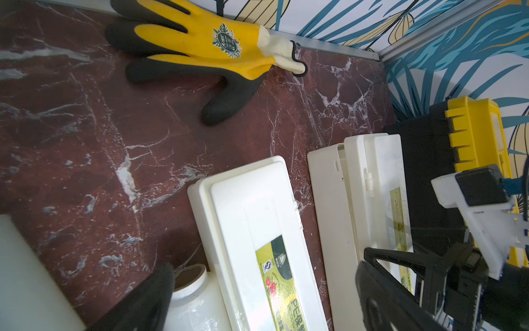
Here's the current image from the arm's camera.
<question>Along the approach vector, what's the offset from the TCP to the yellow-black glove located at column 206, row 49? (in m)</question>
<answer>0.192 meters ahead.</answer>
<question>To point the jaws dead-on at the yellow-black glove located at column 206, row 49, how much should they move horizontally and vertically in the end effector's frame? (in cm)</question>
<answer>It's 6.8 centimeters left and 10.4 centimeters up.</answer>
